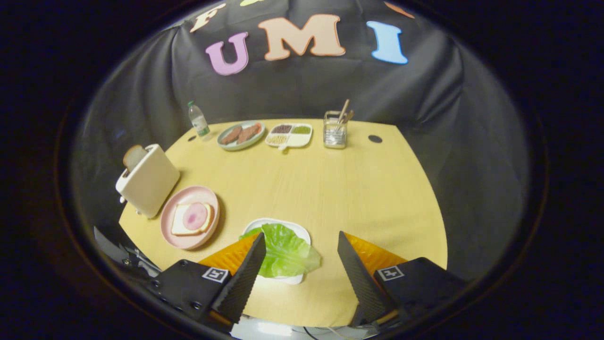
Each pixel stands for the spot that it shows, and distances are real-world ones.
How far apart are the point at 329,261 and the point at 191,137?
2.948 feet

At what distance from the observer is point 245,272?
7.8cm

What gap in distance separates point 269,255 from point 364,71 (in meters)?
0.768

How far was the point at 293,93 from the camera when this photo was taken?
24.65 inches

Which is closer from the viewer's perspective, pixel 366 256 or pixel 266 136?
pixel 366 256

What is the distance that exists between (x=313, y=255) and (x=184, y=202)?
37.9 cm

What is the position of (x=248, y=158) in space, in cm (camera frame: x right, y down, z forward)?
(-18.6, -6.4, 46.9)

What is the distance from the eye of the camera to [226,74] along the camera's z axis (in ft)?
1.814

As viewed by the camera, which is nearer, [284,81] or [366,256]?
[366,256]

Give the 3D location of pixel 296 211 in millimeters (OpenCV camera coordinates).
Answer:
(-23, 87, 326)

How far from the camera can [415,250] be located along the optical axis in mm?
227

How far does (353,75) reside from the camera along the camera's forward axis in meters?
0.496

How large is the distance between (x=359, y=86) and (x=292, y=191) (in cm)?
57.4

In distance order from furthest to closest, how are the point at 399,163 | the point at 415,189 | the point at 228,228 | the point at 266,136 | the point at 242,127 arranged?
1. the point at 242,127
2. the point at 266,136
3. the point at 399,163
4. the point at 415,189
5. the point at 228,228

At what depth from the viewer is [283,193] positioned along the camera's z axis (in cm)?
36.2

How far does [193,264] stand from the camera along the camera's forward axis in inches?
2.42

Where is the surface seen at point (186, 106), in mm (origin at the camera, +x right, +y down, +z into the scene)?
(-788, -524, 677)

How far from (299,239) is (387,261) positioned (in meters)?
0.214

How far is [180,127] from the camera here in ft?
2.394

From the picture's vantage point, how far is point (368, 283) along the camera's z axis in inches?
2.39

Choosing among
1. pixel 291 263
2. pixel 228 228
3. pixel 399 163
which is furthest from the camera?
pixel 399 163

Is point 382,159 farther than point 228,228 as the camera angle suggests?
Yes

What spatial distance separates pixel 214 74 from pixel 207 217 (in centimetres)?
83.5
